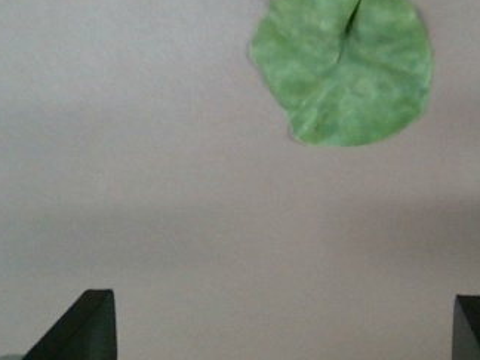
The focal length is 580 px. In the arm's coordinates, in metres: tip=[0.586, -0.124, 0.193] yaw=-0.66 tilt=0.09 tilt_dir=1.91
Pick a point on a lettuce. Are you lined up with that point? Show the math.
Lettuce: at (345, 48)
Going straight down, the gripper lands at: (330, 191)
Gap right in the picture ≈ 0.012 m
Gap up in the picture ≈ 0.089 m
Picture right, in the arm's axes = (cos(yaw), sin(yaw)) = (cos(-0.66), sin(-0.66)) = (0.790, -0.613)
Picture up, in the arm's axes = (-sin(yaw), cos(yaw)) = (0.613, 0.790)
Move = gap right × picture right + gap up × picture up = 0.012 × (0.790, -0.613) + 0.089 × (0.613, 0.790) = (0.064, 0.063) m
New position = tip + move = (0.586, -0.124) + (0.064, 0.063) = (0.650, -0.061) m
Length of the move = √(0.064² + 0.063²) = 0.090 m
Lined up (within 0.02 m)? 0.090 ≥ 0.02, so no
